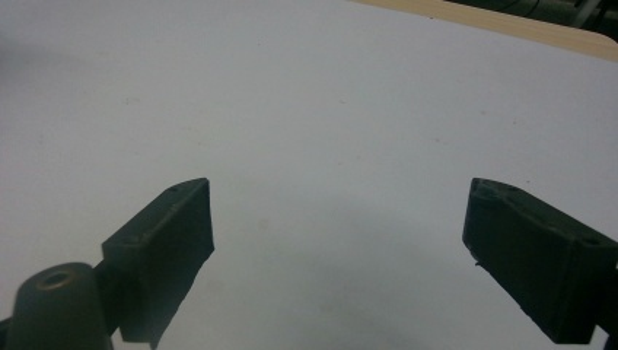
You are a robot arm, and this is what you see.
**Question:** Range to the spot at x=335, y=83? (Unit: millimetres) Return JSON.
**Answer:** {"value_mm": 258}

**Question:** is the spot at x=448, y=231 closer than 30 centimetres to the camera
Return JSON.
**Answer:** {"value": true}

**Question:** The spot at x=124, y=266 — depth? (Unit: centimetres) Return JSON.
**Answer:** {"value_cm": 6.5}

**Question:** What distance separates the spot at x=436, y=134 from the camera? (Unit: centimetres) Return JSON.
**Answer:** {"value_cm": 22.6}

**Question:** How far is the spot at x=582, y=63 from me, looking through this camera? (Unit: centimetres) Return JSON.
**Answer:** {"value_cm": 27.8}

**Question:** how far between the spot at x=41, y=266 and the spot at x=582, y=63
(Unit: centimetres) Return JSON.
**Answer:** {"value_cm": 42.5}

